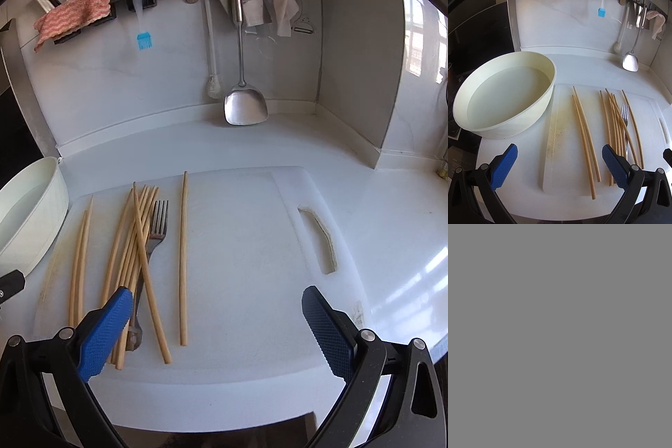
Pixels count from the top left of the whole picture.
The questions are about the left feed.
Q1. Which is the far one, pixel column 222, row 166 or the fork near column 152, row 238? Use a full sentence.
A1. Between pixel column 222, row 166 and the fork near column 152, row 238, the object deeper in the scene is pixel column 222, row 166.

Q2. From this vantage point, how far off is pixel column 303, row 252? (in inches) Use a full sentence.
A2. Pixel column 303, row 252 has a depth from the camera of 8.6 in.

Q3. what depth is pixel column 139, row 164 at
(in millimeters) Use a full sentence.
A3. The distance from the camera to pixel column 139, row 164 is 372 mm.

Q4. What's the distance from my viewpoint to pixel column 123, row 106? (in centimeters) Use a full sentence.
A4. The z-distance from the camera to pixel column 123, row 106 is 43.2 cm.

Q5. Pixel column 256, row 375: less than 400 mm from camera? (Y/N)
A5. Y

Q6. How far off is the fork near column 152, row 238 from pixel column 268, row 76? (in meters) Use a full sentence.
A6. The segment joining pixel column 268, row 76 and the fork near column 152, row 238 has a length of 0.478 m.

